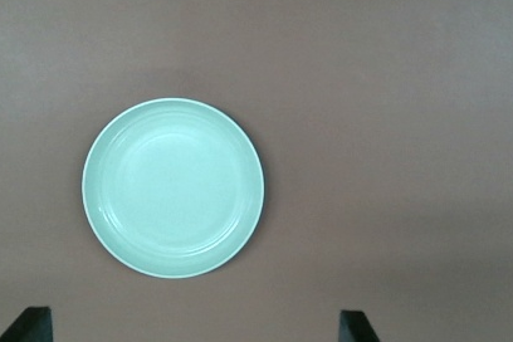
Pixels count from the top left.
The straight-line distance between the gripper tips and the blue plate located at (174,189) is thirty-nine centimetres.
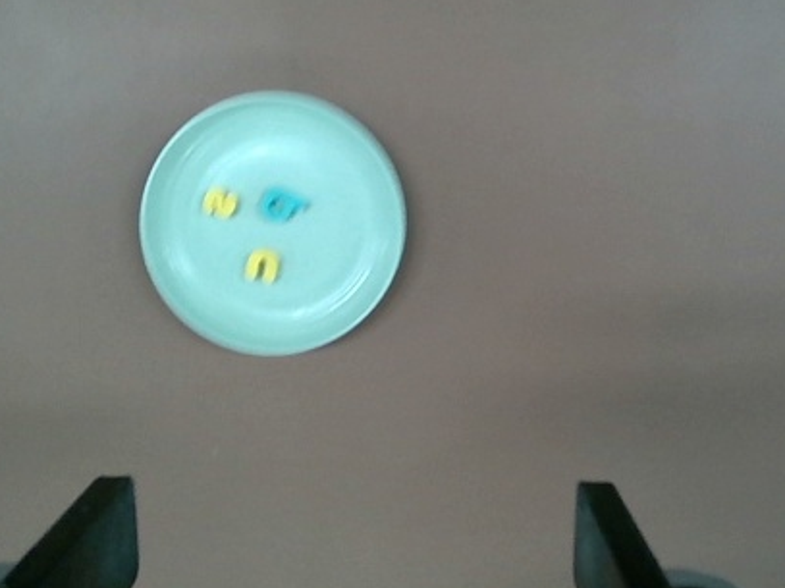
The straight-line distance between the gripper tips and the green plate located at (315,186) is forty-four centimetres.
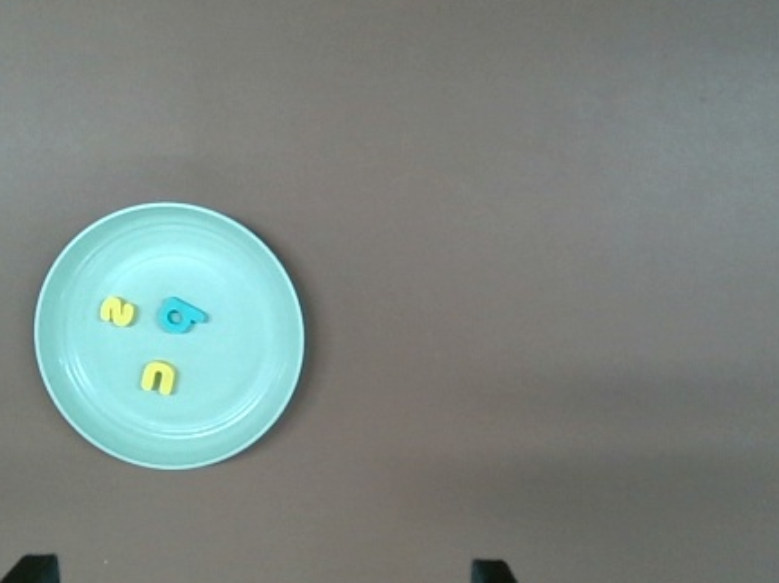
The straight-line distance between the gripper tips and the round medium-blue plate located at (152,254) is thirty-nine centimetres.
